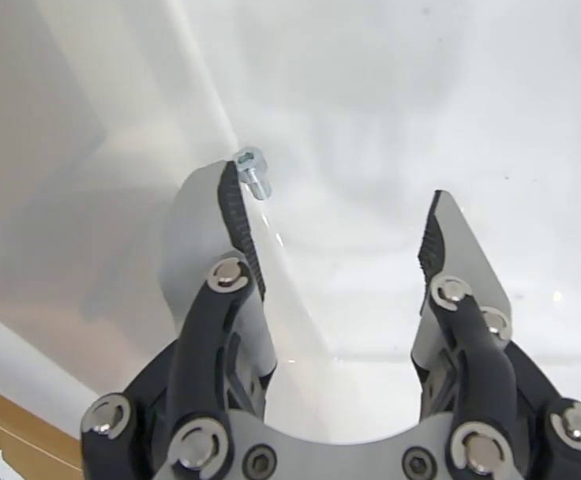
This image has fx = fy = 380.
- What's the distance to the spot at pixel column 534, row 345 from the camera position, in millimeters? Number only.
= 199
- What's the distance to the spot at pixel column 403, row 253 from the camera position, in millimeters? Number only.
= 170
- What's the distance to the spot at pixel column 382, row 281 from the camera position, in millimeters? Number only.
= 188
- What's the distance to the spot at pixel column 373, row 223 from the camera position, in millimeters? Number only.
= 161
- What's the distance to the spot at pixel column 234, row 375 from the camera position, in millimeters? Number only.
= 82
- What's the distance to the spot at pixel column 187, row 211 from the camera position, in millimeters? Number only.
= 111
